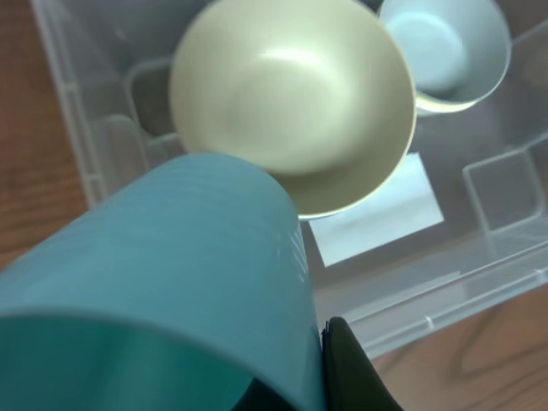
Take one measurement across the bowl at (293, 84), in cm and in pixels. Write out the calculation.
Actual size ≈ 16.6 cm
Edge pixels: (189, 27), (405, 153)
Size in pixels = √((405 − 189)² + (153 − 27)²) = 250 px
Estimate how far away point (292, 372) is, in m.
0.07
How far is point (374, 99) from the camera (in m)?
0.31
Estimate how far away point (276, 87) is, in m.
0.33
